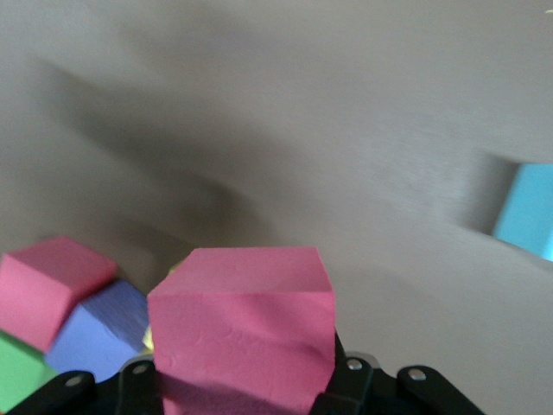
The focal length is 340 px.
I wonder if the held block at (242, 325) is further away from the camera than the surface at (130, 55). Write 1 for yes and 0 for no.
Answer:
0
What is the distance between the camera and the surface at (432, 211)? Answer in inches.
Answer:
I'd say 10.2 in.
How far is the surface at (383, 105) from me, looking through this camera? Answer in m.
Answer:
Roughly 0.253 m.
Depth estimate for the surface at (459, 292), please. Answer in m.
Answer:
About 0.265 m.
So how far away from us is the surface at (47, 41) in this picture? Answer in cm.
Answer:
The surface at (47, 41) sits about 28.2 cm away.
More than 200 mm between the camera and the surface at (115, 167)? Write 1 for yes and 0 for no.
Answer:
1
